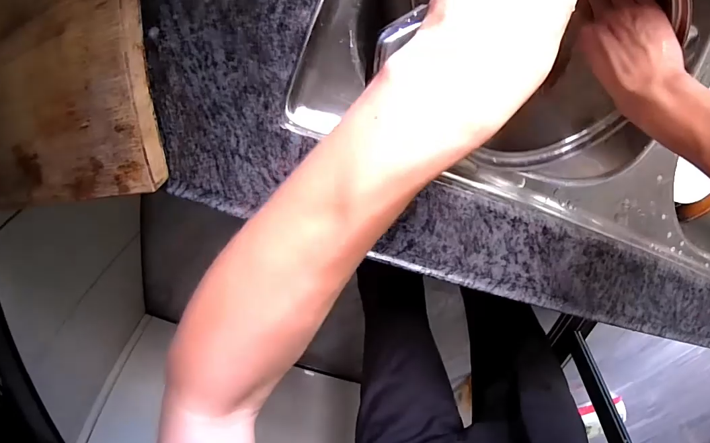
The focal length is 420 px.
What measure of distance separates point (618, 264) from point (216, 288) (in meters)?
0.349

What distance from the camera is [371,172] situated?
0.567 feet

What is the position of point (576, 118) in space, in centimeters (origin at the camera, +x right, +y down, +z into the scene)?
(21.9, -10.9, 36.8)

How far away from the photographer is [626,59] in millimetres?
243

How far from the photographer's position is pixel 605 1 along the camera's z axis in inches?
10.34

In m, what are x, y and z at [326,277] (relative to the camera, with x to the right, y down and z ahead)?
(-0.014, 0.026, 0.195)

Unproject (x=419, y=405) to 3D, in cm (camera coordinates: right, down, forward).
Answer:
(8.1, 26.3, 54.9)

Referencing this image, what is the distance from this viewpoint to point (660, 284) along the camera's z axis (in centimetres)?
34.4

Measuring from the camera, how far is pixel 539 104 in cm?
37.7

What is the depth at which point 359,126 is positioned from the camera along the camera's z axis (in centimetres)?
17.6

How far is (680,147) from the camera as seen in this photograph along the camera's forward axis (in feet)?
0.684

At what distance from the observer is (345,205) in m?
0.179

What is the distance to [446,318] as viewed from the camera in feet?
4.388

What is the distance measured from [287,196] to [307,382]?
55.19 inches
